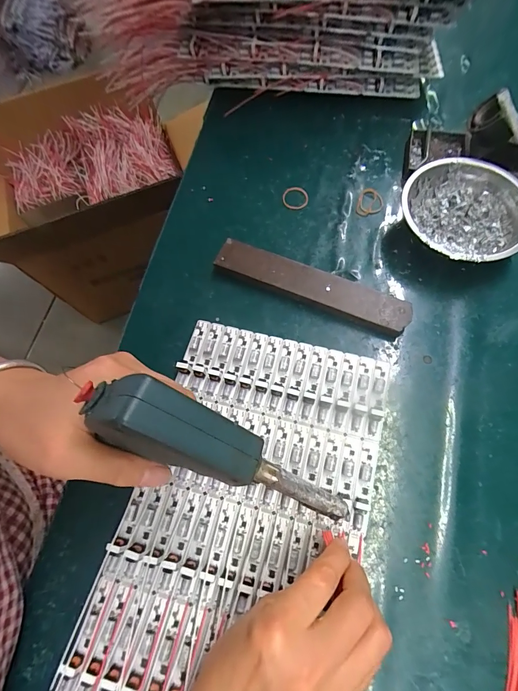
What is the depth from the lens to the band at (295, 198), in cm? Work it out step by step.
Edge pixels: (281, 198), (308, 198)
Physical size across the view ~ 3.1 cm
Apparent size = 308 - 281 = 27 px
Focal length ~ 330 px
Depth = focal length * physical size / apparent size = 330 * 3.1 / 27 = 37.9 cm
